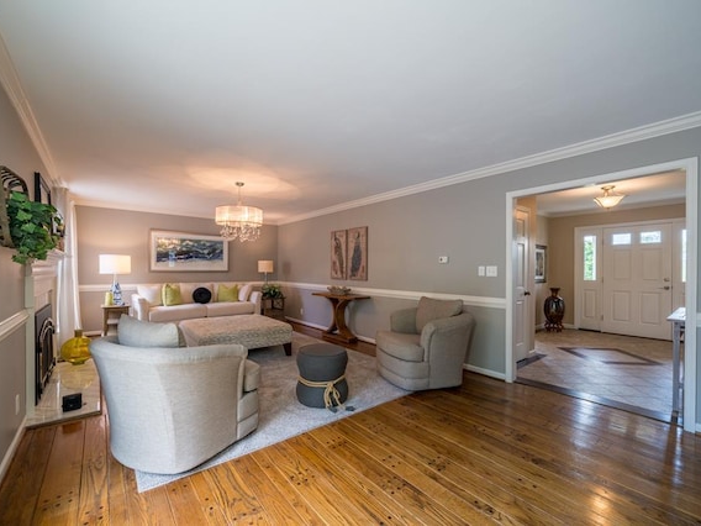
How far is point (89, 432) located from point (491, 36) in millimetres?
3873

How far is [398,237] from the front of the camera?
499 centimetres

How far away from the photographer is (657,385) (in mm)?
3594

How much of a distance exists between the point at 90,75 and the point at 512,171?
3.86m

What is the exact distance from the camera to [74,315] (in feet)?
15.6

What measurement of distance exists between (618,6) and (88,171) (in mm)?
5092

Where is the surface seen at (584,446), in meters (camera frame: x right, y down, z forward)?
(1.73, 1.36, 2.40)

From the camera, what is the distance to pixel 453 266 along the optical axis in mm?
4259

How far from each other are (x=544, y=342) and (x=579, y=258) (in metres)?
2.27

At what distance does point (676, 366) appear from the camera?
116 inches

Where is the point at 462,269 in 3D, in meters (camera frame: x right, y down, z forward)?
(1.44, 0.09, 4.16)

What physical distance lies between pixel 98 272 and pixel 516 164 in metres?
6.96

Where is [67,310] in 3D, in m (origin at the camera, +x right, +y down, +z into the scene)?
(-4.02, 0.67, 4.51)

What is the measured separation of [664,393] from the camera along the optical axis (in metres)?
3.37

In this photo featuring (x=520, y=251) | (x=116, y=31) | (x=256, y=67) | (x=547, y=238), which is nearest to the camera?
(x=116, y=31)

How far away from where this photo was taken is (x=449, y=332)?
3.39m

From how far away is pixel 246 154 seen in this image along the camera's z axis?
3329 millimetres

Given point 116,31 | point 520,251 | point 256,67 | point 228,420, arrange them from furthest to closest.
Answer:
point 520,251
point 228,420
point 256,67
point 116,31

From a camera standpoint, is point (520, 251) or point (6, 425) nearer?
point (6, 425)

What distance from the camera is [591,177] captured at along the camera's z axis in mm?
3118

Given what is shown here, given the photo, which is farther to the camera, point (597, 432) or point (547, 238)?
point (547, 238)

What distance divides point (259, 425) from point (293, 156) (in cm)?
258

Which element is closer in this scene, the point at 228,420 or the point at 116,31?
the point at 116,31
